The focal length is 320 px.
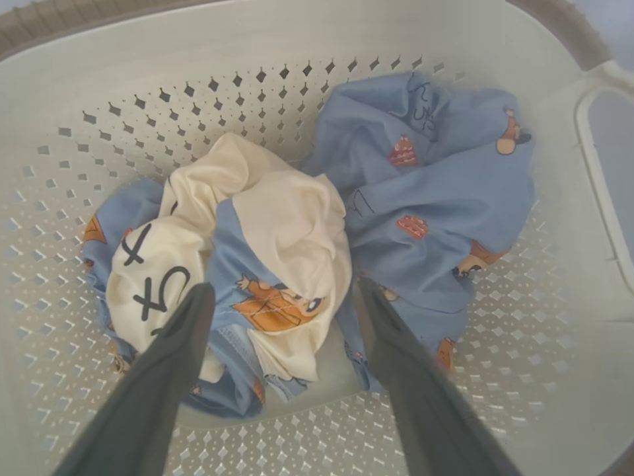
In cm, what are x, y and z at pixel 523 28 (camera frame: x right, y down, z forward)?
(9.4, -9.5, 15.4)

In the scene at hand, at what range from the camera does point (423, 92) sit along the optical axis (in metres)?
0.184

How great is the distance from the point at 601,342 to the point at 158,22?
242 mm

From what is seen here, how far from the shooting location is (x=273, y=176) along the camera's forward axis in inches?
5.78

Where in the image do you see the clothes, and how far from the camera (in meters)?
(281, 264), 0.127 meters

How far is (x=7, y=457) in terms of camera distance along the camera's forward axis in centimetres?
10.9

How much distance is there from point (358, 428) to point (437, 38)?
22.2 centimetres

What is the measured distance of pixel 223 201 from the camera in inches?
5.69

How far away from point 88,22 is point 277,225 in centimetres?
10.3

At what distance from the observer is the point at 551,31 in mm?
150

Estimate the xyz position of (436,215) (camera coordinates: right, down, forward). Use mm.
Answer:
(58, -10, 161)

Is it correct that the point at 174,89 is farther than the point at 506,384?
No

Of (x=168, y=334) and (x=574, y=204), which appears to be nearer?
(x=168, y=334)

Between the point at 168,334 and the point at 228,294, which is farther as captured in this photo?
the point at 228,294

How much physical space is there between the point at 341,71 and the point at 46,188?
0.165 m

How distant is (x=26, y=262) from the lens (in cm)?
14.4

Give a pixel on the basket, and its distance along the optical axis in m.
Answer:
(69, 99), 0.134 m

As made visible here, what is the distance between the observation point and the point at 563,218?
0.567 feet

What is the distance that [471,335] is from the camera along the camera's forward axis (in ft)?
0.736
